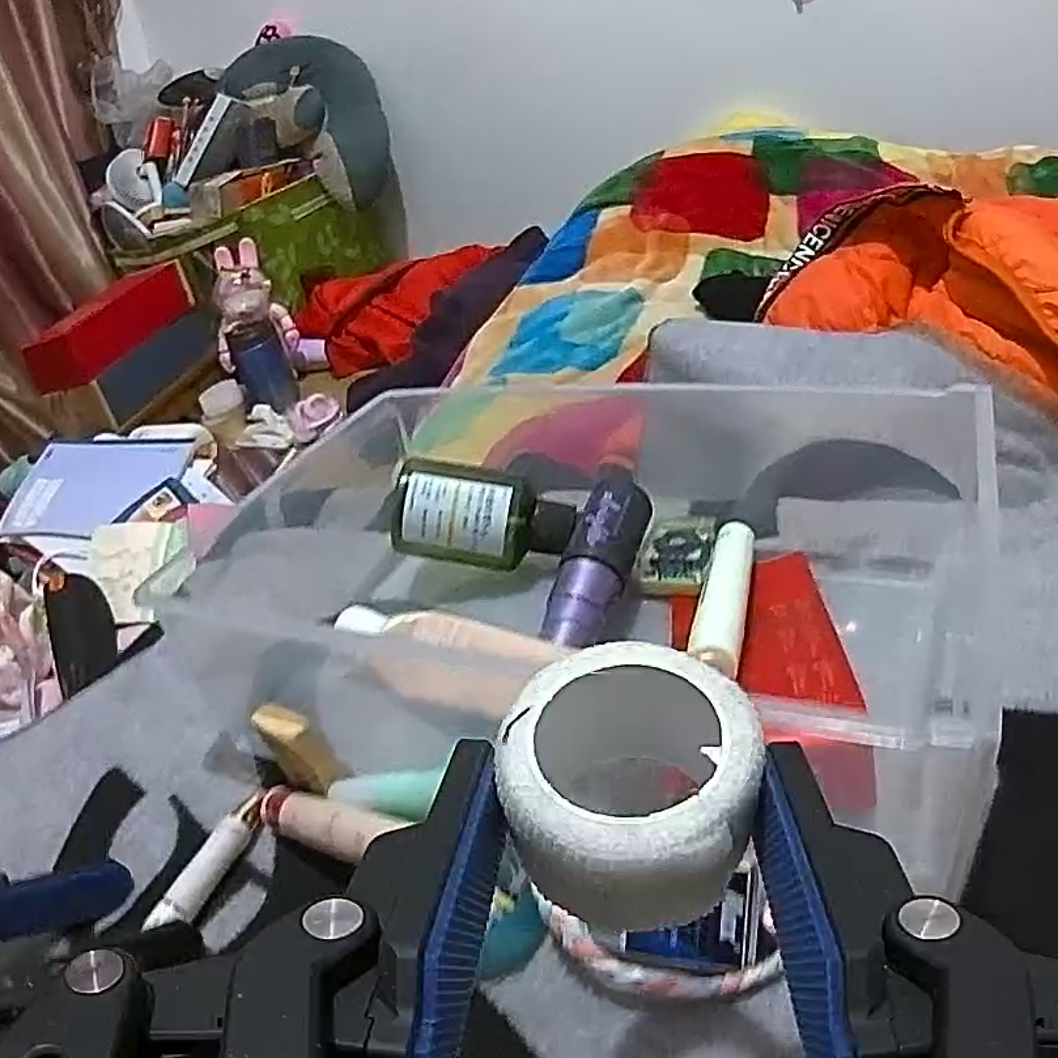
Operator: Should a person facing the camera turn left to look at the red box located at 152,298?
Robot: No.
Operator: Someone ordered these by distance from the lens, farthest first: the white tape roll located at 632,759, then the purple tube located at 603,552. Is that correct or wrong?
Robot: Wrong.
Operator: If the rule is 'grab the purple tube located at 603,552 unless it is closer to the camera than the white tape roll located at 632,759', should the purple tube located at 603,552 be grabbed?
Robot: Yes.
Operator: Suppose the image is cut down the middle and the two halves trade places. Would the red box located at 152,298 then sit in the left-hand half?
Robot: No.
